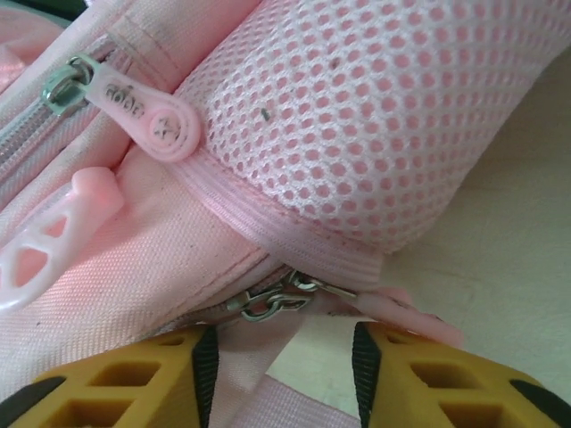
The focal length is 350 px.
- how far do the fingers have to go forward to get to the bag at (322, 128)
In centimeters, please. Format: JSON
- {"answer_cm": 1.0}
